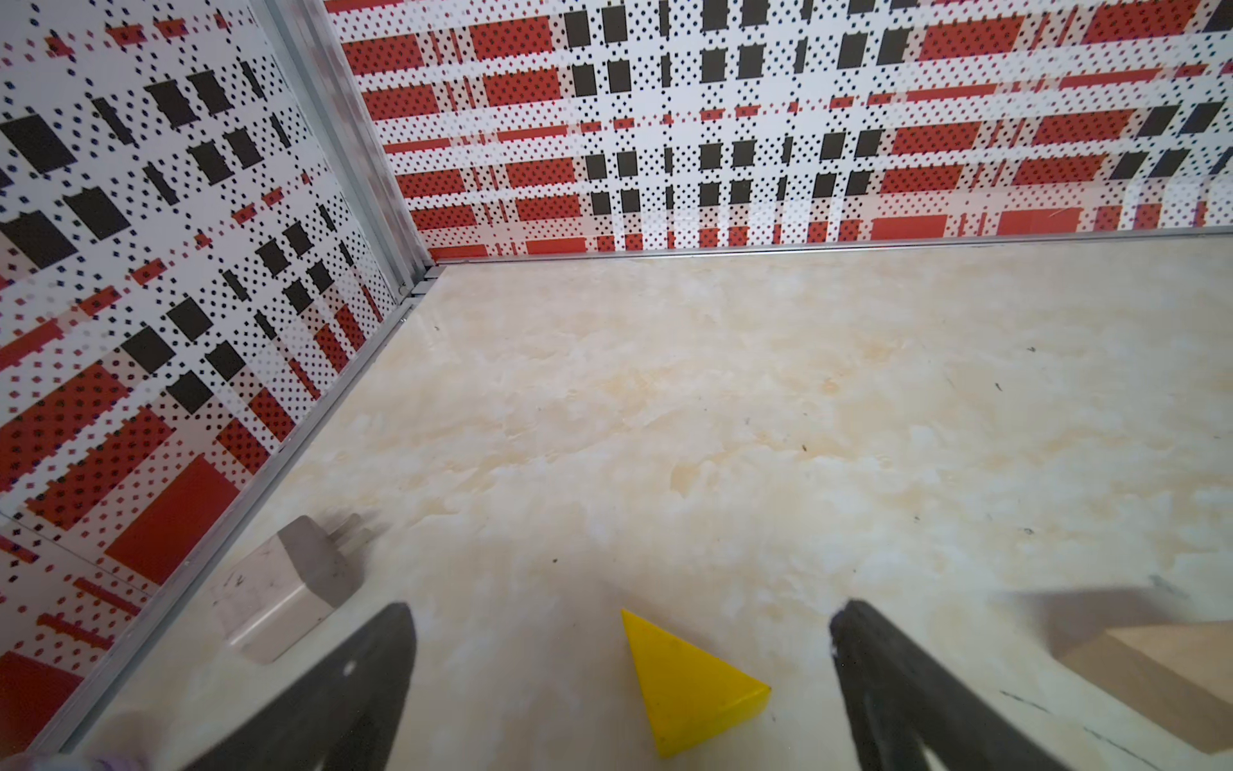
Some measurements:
- I'd like to know the width of the beige plug at 289,584. Answer in centimetres. A rough figure will do.
- 4 cm or so.
- What's the range from the camera to the yellow wedge at 700,694 (centimetres)? A rough figure will do.
- The yellow wedge at 700,694 sits about 14 cm away.
- Tell me the distance from the viewpoint to the beige plug at 289,584. Answer in centimetres. A rough figure will do.
- About 19 cm.
